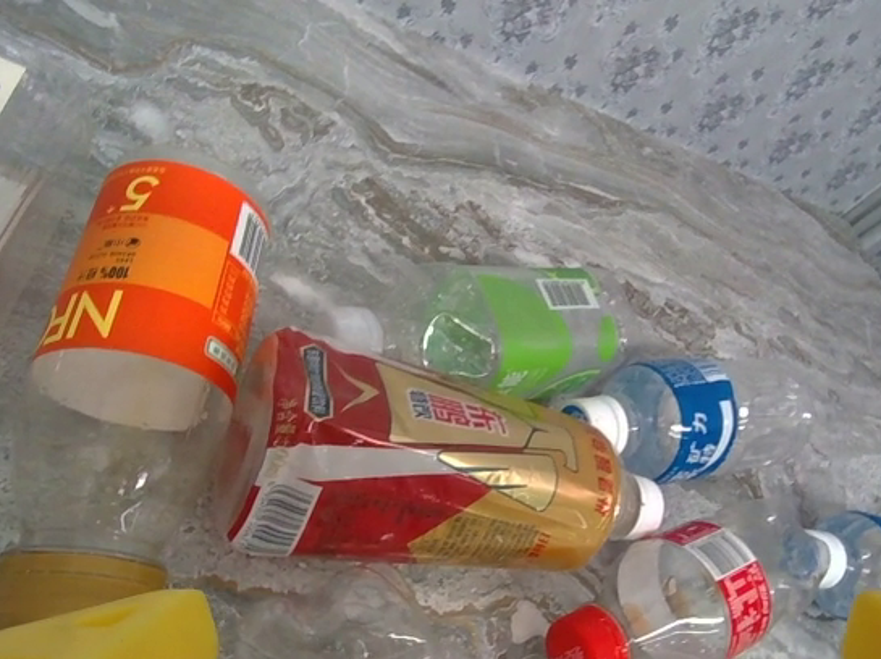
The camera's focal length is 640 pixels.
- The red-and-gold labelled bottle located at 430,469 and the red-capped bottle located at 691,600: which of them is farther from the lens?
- The red-capped bottle
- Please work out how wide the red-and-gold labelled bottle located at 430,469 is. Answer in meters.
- 0.066m
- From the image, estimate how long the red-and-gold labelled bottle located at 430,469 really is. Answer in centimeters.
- 14.2cm
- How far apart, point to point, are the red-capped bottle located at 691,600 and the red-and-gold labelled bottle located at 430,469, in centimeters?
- 13.1cm
